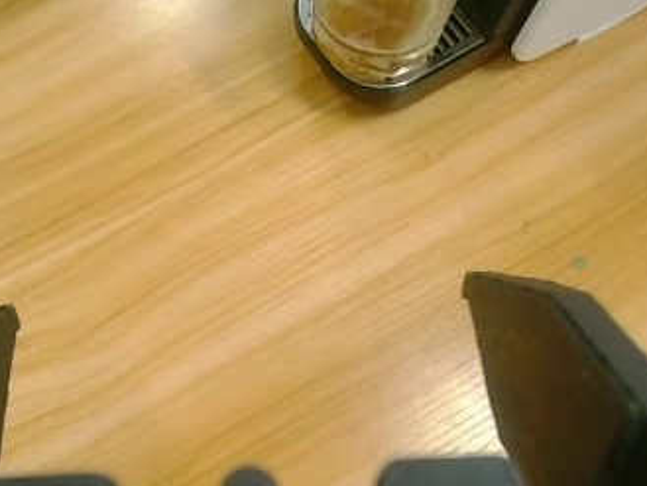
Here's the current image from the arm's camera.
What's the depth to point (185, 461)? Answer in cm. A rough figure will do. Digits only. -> 25
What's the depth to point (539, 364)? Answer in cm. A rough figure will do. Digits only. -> 10
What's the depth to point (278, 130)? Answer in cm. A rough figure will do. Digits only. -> 32
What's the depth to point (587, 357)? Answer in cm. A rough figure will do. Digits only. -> 9
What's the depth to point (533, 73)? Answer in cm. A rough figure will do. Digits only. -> 36
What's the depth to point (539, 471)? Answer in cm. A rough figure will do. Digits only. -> 9
